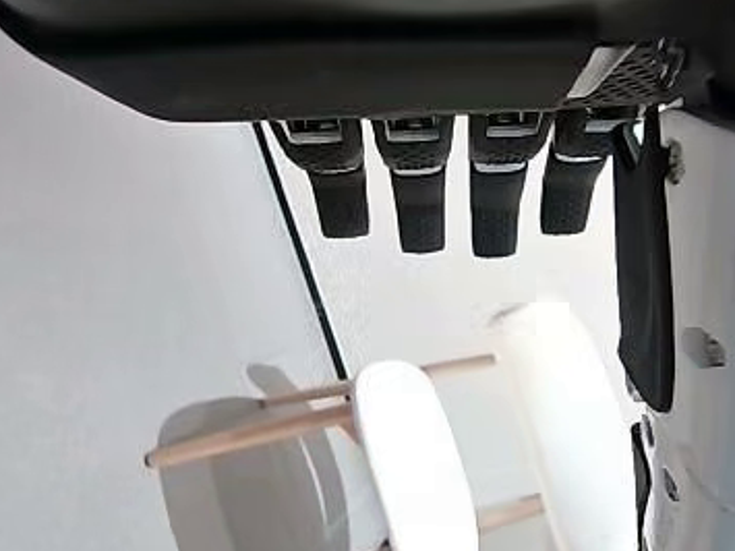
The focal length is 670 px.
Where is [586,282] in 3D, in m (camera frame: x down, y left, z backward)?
(0.016, -0.461, -1.344)

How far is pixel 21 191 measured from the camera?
2.881 ft

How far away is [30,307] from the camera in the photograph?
833mm

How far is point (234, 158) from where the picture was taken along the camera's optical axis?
4.713ft

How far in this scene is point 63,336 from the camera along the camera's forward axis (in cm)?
86.5

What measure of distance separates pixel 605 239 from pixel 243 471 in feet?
2.694

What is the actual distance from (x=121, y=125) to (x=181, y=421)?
47.3cm

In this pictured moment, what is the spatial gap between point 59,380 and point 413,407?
17.61 inches

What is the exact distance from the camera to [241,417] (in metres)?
1.159

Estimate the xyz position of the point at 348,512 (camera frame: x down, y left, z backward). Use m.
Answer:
(0.496, 0.035, -1.390)

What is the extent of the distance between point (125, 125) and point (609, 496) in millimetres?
928

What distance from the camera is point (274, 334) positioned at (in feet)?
4.442

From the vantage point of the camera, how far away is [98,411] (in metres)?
0.875

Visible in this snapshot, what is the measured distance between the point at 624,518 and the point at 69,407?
723 millimetres

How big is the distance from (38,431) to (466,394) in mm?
849

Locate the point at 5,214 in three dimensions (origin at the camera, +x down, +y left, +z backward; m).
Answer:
(-0.070, 0.417, -0.846)

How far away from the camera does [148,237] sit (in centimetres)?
108.1

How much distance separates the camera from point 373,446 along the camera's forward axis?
80.5 centimetres
